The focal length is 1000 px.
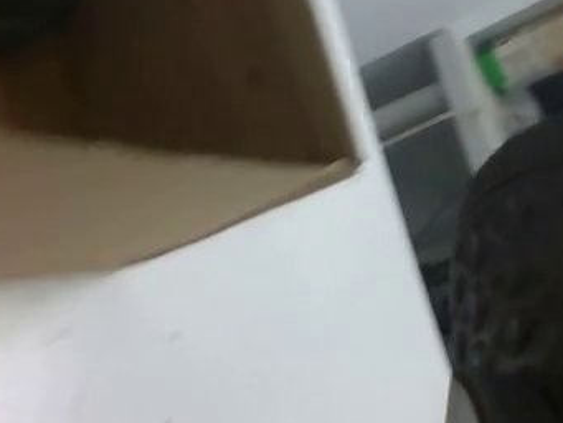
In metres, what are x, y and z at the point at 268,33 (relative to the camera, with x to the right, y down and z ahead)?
(-0.006, -0.076, 0.430)

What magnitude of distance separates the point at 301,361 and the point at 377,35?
2.630 ft

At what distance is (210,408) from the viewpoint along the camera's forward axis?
0.48 meters

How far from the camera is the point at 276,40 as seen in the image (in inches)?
16.86

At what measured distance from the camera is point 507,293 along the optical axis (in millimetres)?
129

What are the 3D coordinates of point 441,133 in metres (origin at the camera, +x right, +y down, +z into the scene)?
(0.220, -0.108, 1.406)

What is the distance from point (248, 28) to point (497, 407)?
1.144 feet

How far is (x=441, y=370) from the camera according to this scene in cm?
79.4

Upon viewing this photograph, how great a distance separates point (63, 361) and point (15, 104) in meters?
0.12

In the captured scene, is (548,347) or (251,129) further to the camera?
(251,129)

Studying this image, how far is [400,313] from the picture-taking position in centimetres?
76.3

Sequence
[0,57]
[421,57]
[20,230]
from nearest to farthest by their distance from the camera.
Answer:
[20,230]
[0,57]
[421,57]

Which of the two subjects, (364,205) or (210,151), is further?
(364,205)

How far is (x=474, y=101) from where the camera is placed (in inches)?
53.59

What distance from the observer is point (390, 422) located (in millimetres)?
670

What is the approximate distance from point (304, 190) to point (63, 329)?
116 mm

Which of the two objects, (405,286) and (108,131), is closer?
(108,131)

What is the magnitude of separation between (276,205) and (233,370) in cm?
14.4

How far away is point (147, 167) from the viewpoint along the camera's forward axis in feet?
0.90

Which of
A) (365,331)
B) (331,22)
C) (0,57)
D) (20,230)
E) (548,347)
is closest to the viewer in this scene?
(548,347)

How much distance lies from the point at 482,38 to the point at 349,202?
75.4cm

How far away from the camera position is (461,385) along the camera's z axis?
11.1 centimetres

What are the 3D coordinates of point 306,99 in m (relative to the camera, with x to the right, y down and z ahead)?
(0.010, -0.047, 0.422)
